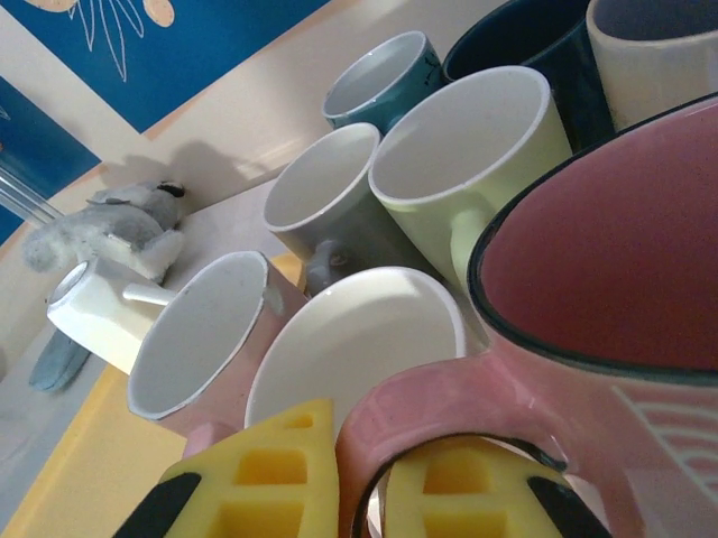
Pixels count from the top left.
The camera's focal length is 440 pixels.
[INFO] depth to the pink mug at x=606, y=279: 11.5 centimeters.
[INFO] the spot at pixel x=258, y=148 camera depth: 58.9 centimeters.
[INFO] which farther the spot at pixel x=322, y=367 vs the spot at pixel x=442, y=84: The spot at pixel x=442, y=84.
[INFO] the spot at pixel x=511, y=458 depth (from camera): 6.8 centimeters.
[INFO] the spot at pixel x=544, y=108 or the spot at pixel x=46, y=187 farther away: The spot at pixel x=46, y=187.
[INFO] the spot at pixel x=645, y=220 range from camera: 11.1 centimeters.
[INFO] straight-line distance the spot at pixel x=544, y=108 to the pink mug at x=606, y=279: 7.4 centimeters.
